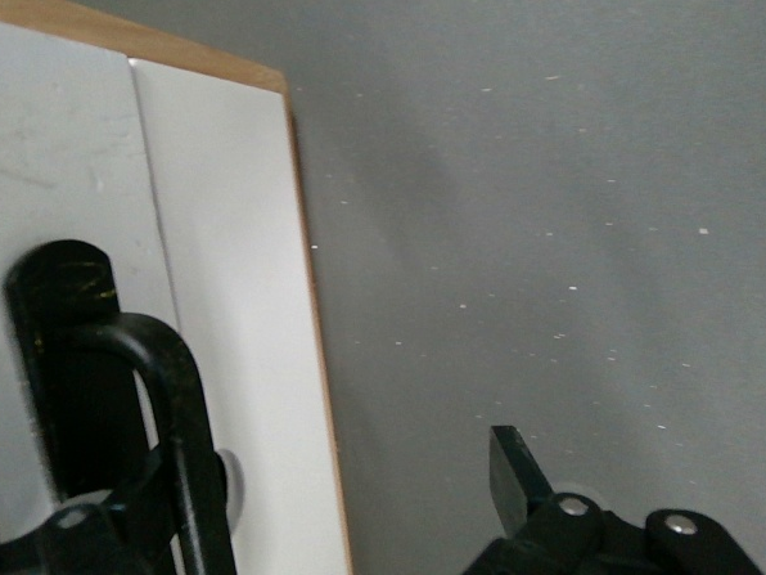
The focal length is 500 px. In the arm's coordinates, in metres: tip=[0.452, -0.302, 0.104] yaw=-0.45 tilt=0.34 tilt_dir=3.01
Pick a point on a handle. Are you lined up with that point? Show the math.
Handle: pixel (175, 408)
Where the gripper would land: (429, 343)
Offset right in the picture ≈ -0.029 m
Offset up in the picture ≈ 0.035 m (measured in the arm's xy plane; from this camera angle, the point appears below the landing spot)
Picture right, in the arm's axes = (cos(yaw), sin(yaw)) = (cos(-0.45), sin(-0.45)) = (0.900, -0.435)
Picture up, in the arm's axes = (-sin(yaw), cos(yaw)) = (0.435, 0.900)
Move = offset right · picture right + offset up · picture up = -0.029 · (0.900, -0.435) + 0.035 · (0.435, 0.900) = (-0.011, 0.044) m
New position = tip + move = (0.452, -0.302) + (-0.011, 0.044) = (0.441, -0.258) m
Length of the move = √((-0.011)² + 0.044²) = 0.045 m
Lined up (within 0.02 m)? 0.045 ≥ 0.02, so no
